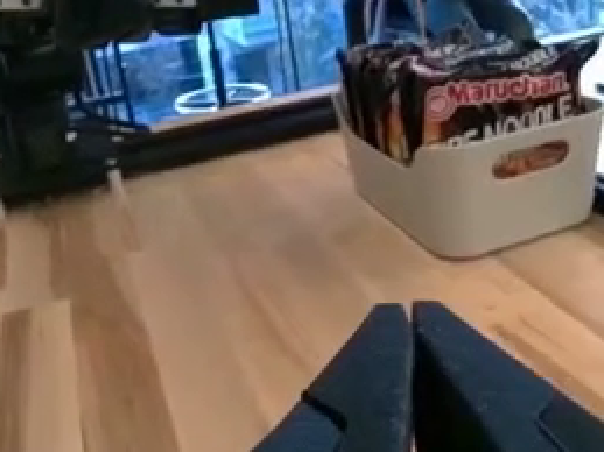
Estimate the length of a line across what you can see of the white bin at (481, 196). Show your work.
Physical size ≈ 18.4 cm
Edges: (354, 181), (594, 176)
Apparent size = √((594 − 354)² + (181 − 176)²) = 240 px
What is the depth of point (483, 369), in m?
0.081
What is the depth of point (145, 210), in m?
0.653
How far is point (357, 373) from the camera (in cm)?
8.0
